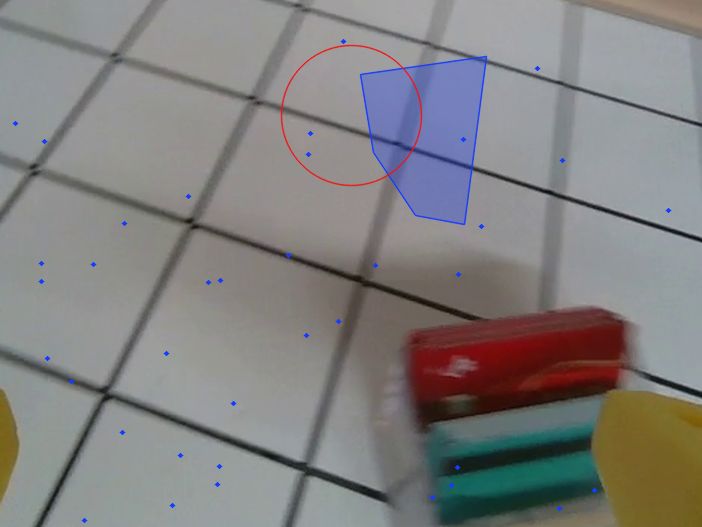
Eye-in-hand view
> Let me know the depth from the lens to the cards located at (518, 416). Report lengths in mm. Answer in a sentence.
Along the camera's viewing axis, the cards located at (518, 416) are 219 mm out.
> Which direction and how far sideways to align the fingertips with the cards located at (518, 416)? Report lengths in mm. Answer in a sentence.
Taken left-right from the claw, the cards located at (518, 416) are located 81 mm right.
